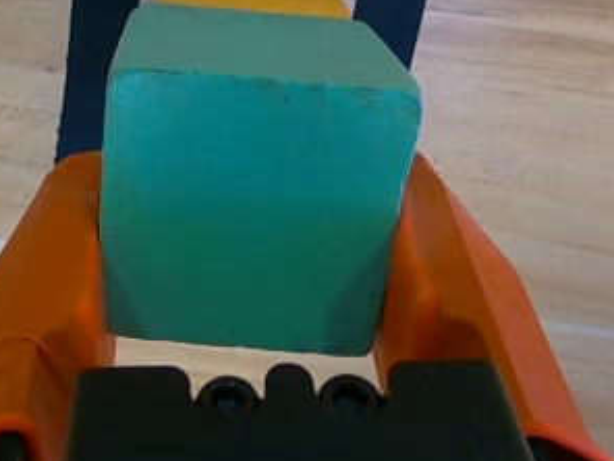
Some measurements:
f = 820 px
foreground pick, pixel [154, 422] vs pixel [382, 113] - pixel [154, 422]
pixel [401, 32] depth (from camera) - 240 millimetres
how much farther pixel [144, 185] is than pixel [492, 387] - 26 millimetres
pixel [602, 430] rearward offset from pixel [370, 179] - 199 millimetres
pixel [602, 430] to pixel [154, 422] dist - 267 millimetres
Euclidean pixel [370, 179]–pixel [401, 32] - 138 millimetres
